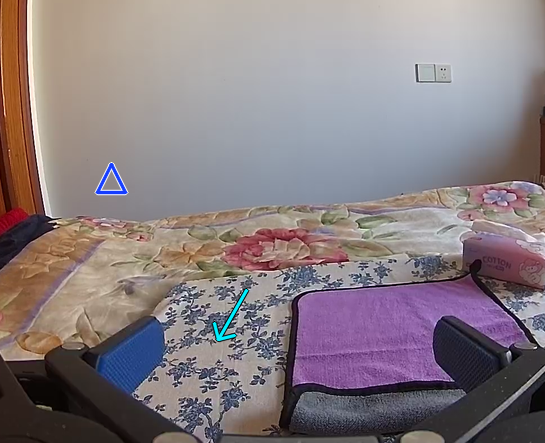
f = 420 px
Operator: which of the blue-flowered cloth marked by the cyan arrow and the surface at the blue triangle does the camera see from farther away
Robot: surface at the blue triangle
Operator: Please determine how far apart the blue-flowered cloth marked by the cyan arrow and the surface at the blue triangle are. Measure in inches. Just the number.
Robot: 63.5
